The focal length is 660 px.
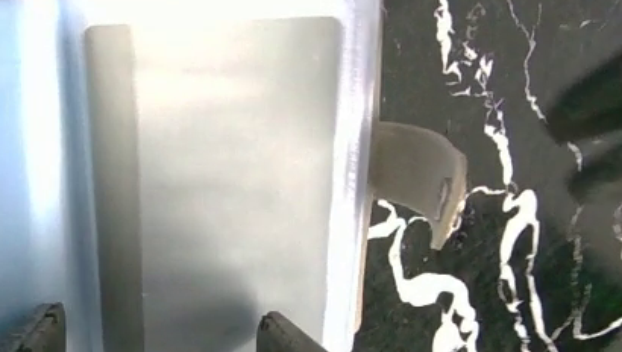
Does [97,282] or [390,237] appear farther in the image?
[390,237]

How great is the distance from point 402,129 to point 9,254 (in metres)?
0.096

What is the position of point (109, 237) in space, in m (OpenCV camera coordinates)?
(-0.041, 0.012, 0.130)

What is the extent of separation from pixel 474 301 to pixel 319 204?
11.0 cm

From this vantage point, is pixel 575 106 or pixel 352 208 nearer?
pixel 575 106

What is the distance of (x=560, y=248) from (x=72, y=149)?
20.3 centimetres

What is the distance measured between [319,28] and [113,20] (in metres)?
0.043

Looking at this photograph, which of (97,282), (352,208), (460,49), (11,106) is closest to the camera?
(11,106)

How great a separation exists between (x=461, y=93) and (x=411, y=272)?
0.056 metres

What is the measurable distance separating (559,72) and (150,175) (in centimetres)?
15.8

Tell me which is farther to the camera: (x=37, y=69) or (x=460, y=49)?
(x=460, y=49)

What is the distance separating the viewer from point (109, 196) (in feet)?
0.418

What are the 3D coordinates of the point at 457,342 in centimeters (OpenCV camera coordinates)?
(5.1, 5.9, 24.3)

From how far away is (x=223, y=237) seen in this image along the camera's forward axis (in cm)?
14.3

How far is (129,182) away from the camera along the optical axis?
128 millimetres

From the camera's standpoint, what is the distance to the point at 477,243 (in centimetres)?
23.5

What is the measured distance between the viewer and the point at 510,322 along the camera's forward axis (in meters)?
0.260

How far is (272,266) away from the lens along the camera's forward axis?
0.503ft

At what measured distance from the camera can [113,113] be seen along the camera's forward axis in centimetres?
12.3

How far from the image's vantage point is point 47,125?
11.6cm

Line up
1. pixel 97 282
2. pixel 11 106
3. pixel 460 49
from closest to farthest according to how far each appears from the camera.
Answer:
pixel 11 106
pixel 97 282
pixel 460 49

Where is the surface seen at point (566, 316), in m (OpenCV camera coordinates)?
(0.100, 0.057, 0.284)

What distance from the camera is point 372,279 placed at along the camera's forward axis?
207 millimetres
